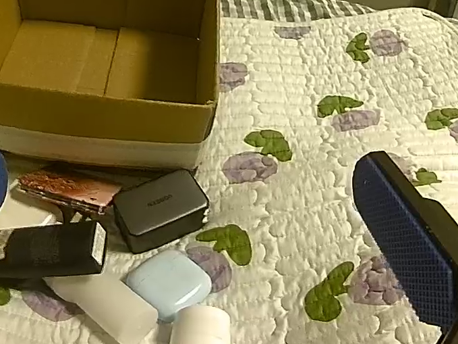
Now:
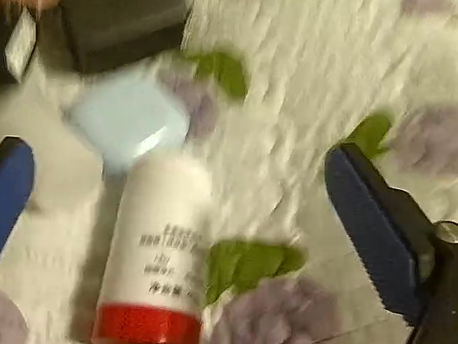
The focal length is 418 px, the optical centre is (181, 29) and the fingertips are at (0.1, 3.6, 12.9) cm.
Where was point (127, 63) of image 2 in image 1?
[165, 244]
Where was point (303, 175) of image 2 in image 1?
[290, 310]
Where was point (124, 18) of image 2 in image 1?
[162, 217]
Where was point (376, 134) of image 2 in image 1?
[341, 277]
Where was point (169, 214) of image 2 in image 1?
[204, 341]
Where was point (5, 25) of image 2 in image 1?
[78, 224]
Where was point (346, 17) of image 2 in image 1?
[324, 191]
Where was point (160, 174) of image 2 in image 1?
[196, 318]
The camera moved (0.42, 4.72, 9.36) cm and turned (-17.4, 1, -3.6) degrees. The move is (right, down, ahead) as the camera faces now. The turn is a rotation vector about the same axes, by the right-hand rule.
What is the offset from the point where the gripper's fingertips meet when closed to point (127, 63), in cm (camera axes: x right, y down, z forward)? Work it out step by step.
In image 1: (165, 244)
Lens distortion: too large to triangulate
Depth: about 22.1 cm
Right of the camera = (x - centre x) * depth / focal length = (127 - 181) * 22.1 / 418 = -2.9 cm
Down from the camera = (y - centre y) * depth / focal length = (63 - 29) * 22.1 / 418 = 1.8 cm
From the fingertips = (right, down, depth) - fingertips = (-2.9, 1.8, 22.1) - (0.1, 3.6, 12.9) = (-3.0, -1.8, 9.2) cm
Between the fingers? no
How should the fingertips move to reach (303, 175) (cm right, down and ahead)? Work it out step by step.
In image 1: (290, 310)
Lens distortion: too large to triangulate
Depth: about 16.3 cm
Right of the camera: about 5.1 cm
Down from the camera: about 6.1 cm
From the fingertips = (right, down, depth) - fingertips = (5.1, 6.1, 16.3) - (0.1, 3.6, 12.9) = (5.0, 2.5, 3.4) cm
Between the fingers? no
